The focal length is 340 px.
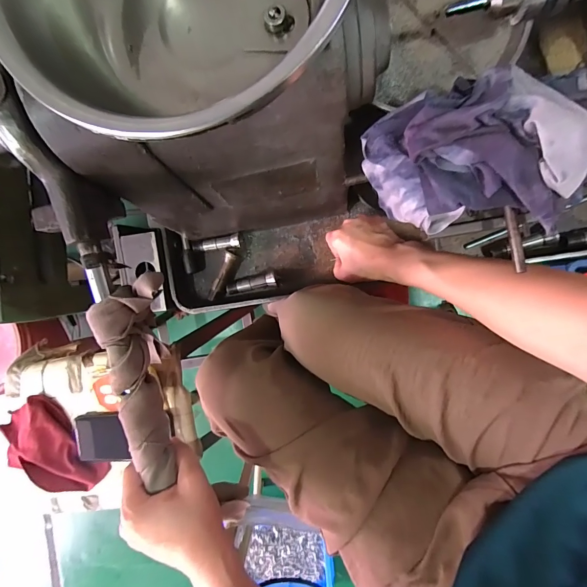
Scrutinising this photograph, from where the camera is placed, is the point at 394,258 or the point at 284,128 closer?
the point at 284,128

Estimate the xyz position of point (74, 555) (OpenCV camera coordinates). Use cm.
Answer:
(-90.9, 108.8, 141.9)

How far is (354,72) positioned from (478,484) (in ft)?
1.168

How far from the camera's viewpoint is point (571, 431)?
0.943 feet

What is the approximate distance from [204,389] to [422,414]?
22.3 centimetres

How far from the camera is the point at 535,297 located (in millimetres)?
254

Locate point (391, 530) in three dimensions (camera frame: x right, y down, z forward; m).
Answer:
(0.091, 0.222, 0.320)

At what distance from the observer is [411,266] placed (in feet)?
1.133

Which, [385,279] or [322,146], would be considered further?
[385,279]

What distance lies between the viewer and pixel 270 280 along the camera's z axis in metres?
0.466

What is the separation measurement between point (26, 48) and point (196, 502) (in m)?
0.314

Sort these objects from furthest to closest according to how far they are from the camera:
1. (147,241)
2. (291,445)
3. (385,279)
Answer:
(147,241) → (385,279) → (291,445)

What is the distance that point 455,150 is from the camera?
22.7 centimetres

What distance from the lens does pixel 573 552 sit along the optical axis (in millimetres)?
254

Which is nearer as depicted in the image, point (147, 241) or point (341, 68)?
point (341, 68)

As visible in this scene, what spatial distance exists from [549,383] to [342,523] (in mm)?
228

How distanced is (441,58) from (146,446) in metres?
0.405

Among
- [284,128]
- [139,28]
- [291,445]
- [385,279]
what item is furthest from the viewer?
[385,279]

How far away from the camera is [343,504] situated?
12.94 inches

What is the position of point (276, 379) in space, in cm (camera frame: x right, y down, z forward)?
(-1.8, 8.9, 35.5)

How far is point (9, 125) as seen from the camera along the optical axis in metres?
0.228

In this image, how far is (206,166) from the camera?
0.937 ft

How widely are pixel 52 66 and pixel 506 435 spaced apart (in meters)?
0.411
